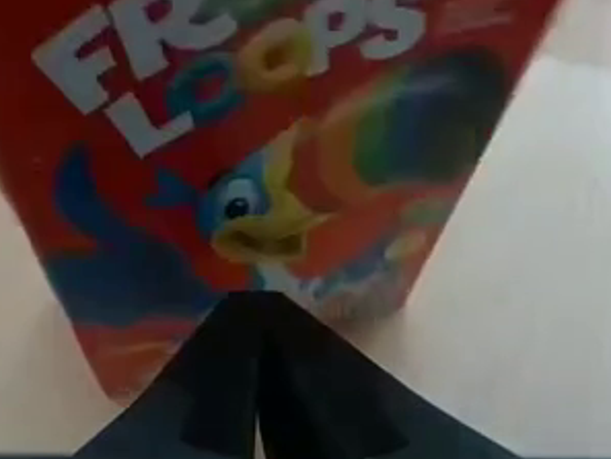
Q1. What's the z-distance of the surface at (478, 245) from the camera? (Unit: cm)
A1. The surface at (478, 245) sits about 17.8 centimetres away.

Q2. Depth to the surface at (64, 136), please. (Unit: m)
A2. Somewhere near 0.071 metres.

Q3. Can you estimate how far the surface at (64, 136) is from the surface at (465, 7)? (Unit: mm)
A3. Somewhere around 47 millimetres.

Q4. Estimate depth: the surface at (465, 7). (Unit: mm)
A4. I'd say 76 millimetres.

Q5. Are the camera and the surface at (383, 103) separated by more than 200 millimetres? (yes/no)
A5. No.

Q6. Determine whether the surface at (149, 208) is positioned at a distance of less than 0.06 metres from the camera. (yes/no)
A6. No.

